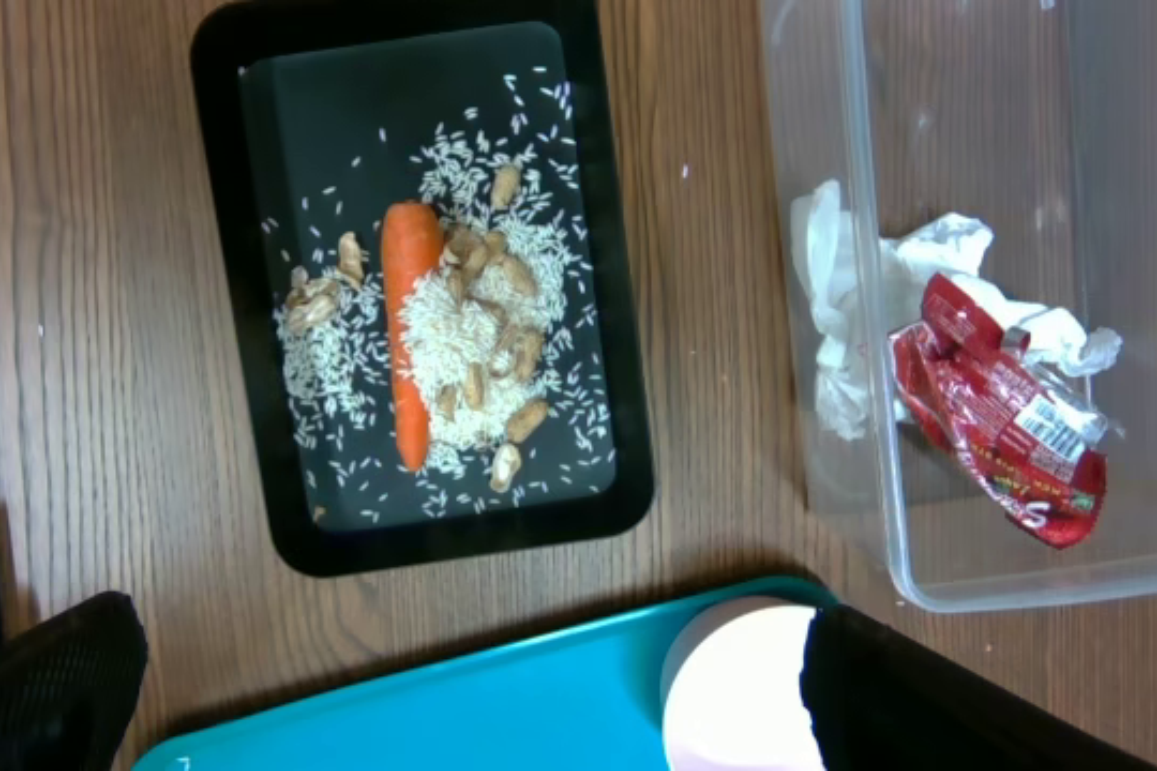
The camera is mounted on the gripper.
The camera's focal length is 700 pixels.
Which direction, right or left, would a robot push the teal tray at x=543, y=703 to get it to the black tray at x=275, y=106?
left
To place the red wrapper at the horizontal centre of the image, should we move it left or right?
left
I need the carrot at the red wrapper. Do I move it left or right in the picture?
right
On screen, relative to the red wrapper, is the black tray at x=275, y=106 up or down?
up
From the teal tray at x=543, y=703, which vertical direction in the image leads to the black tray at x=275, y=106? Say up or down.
up
